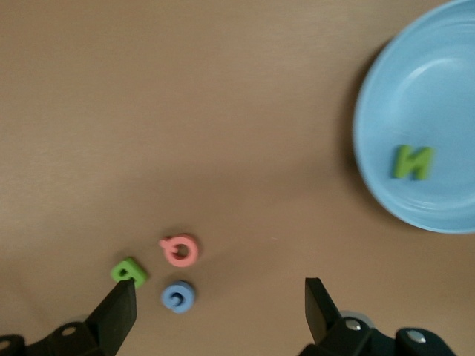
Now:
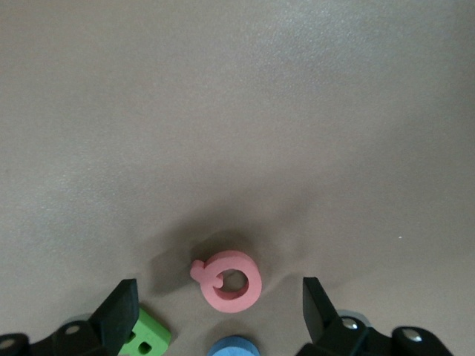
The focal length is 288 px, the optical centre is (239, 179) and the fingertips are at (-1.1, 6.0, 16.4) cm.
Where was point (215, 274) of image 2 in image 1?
[172, 245]
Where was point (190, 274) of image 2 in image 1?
[158, 243]
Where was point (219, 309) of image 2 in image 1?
[173, 264]
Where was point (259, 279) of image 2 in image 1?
[196, 251]
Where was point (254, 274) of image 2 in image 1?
[194, 247]
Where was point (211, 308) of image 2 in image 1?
[168, 263]
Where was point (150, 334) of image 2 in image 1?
[134, 271]
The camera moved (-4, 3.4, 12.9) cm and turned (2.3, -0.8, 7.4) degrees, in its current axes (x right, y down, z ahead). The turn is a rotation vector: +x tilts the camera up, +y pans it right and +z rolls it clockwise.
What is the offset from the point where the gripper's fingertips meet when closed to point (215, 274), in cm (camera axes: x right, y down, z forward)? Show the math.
In image 1: (172, 245)
Lens distortion: small
Corrected for the turn = (172, 245) rotated by (-2.3, 0.8, -7.4) degrees = (185, 265)
Shift in x = 185 − 215 = -30 px
Pixels from centre = 185 − 239 = -54 px
Depth = (focal length × move right − pixels from centre × move ahead) ÷ shift = (288 × (-4) − (-54) × 12.9) ÷ (-30) = (-1152 − (-696.6)) ÷ (-30) = -455.4 ÷ (-30) = 15.2 cm
Right of the camera = (x − centre x) × depth ÷ focal length = (215 − 239) × 15.2 ÷ 288 = -1.3 cm
Down from the camera = (y − centre y) × depth ÷ focal length = (274 − 179) × 15.2 ÷ 288 = 5.0 cm
From the fingertips = (right, down, depth) − fingertips = (-1.3, 5.0, 15.2) − (-1.1, 6.0, 16.4) = (-0.2, -1.0, -1.2) cm
Between the fingers? maybe
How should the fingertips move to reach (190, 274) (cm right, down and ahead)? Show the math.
In image 1: (158, 243)
Lens distortion: small
Corrected for the turn = (158, 243) rotated by (-2.3, 0.8, -7.4) degrees = (171, 265)
Shift in x = 171 − 190 = -19 px
Pixels from centre = 171 − 239 = -68 px
Depth = (focal length × move right − pixels from centre × move ahead) ÷ shift = (288 × (-4) − (-68) × 12.9) ÷ (-19) = (-1152 − (-877.2)) ÷ (-19) = -274.8 ÷ (-19) = 14.5 cm
Right of the camera = (x − centre x) × depth ÷ focal length = (190 − 239) × 14.5 ÷ 288 = -2.5 cm
Down from the camera = (y − centre y) × depth ÷ focal length = (274 − 179) × 14.5 ÷ 288 = 4.8 cm
From the fingertips = (right, down, depth) − fingertips = (-2.5, 4.8, 14.5) − (-1.1, 6.0, 16.4) = (-1.4, -1.2, -1.9) cm
Between the fingers? maybe
